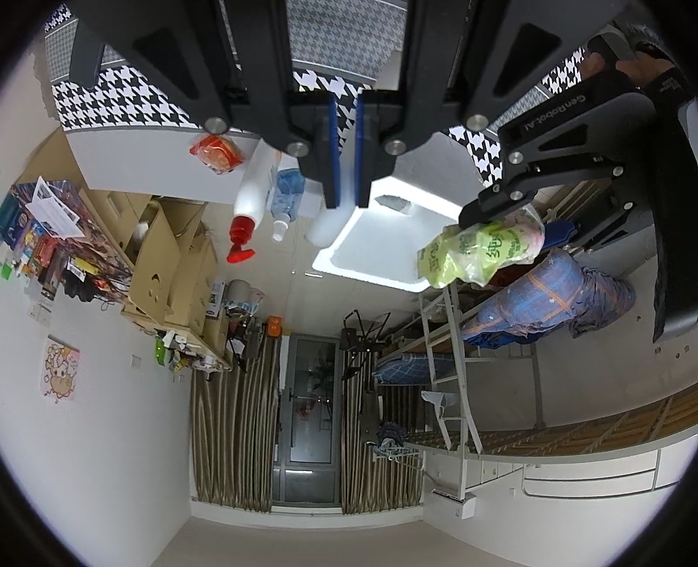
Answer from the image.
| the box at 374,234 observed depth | 394 mm |
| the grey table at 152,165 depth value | 362 mm |
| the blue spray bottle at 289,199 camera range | 372 mm |
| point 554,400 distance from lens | 1618 mm |
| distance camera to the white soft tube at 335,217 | 135 mm |
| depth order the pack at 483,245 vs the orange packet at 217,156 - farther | the orange packet |
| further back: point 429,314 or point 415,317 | point 415,317 |
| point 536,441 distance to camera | 1266 mm |
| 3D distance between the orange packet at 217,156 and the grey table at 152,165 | 164 mm |
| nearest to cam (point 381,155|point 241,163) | point 381,155 |
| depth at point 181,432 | 2357 mm |
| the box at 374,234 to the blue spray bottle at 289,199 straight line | 135 mm |
